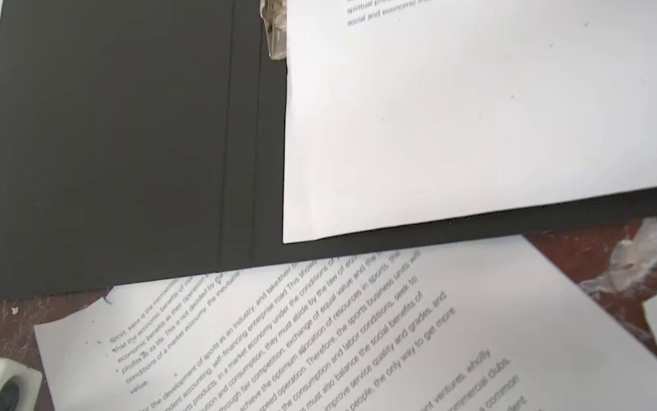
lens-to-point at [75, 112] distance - 12.0 in.
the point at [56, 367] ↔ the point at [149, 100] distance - 6.2 in.
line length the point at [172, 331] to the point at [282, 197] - 3.4 in.
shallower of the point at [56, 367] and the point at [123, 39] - The point at [56, 367].
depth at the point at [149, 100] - 10.9 in.
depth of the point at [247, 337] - 7.8 in.
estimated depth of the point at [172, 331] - 8.6 in.
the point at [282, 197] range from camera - 8.4 in.
